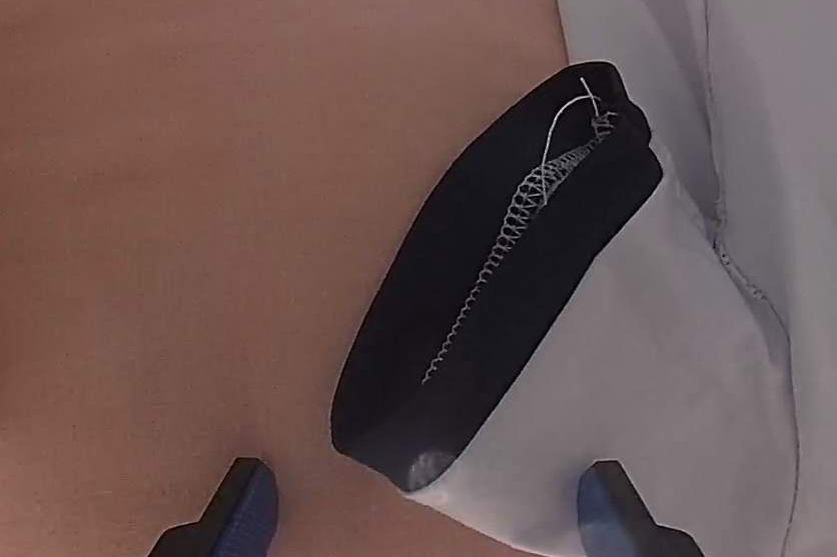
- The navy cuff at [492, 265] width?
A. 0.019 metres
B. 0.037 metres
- B
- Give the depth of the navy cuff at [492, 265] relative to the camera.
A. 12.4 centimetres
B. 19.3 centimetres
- A
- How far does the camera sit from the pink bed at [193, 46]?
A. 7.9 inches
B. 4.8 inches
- B
